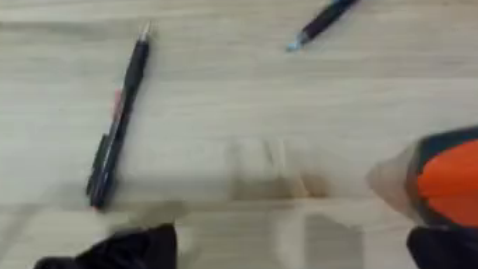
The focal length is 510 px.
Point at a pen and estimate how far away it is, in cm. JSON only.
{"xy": [103, 180], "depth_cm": 37.1}
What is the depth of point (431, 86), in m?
0.392
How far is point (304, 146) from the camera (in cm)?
38.7
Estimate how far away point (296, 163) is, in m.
0.386
